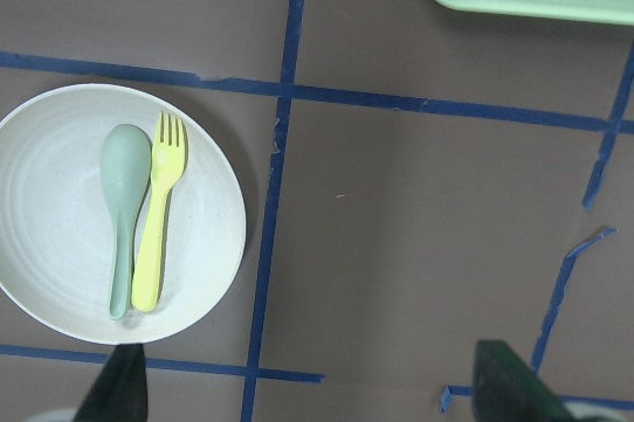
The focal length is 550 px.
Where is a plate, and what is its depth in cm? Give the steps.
Location: (38, 206)
Edges: (107, 85), (107, 343)
Size in the image = 343 − 85 = 258 px
Physical size ≈ 19.6 cm
Distance from the camera = focal length × physical size / size in the image = 550 × 19.6 / 258 = 41.8 cm
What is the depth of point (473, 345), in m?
0.456
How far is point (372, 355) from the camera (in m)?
0.460
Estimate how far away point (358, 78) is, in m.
0.384
